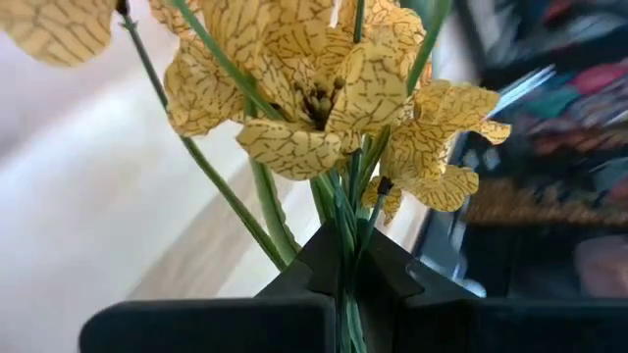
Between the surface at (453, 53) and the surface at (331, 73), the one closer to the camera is the surface at (331, 73).
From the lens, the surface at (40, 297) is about 0.15 meters away.
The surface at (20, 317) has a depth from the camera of 0.15 meters.
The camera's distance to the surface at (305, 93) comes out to 0.09 meters.
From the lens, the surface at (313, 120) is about 0.09 meters away.
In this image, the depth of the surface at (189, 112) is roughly 0.09 meters.
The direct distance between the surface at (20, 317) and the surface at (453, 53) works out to 0.59 meters.
